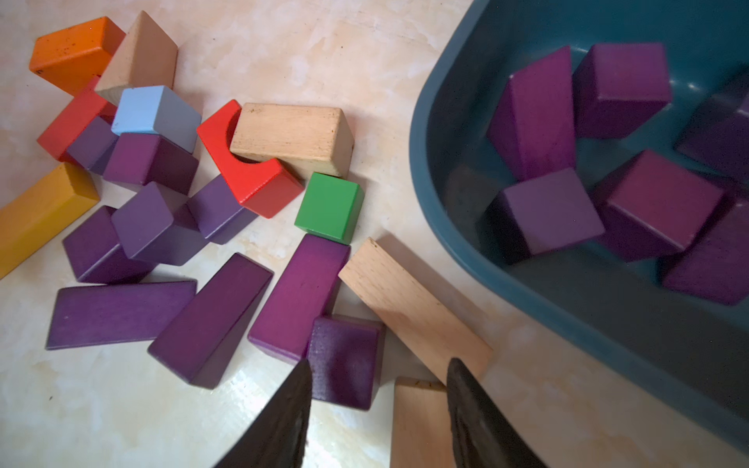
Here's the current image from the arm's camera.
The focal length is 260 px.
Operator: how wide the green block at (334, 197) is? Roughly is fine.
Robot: around 3 cm
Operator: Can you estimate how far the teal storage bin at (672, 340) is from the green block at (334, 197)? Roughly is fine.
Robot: around 17 cm
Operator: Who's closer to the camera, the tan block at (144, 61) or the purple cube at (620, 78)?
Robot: the purple cube
